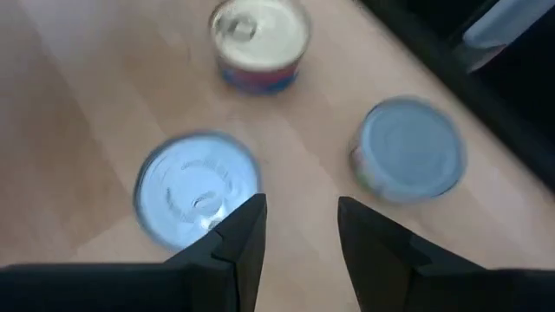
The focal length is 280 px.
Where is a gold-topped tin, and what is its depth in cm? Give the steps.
Position in the image: (259, 43)
Opposite edges: (214, 47), (306, 47)
Size in pixels = 306 - 214 = 92 px
Real size ≈ 7.3 cm
Depth = focal length * real size / size in pixels = 280 * 7.3 / 92 = 22.2 cm
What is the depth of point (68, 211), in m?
0.203
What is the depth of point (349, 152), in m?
0.238
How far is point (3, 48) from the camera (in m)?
0.247
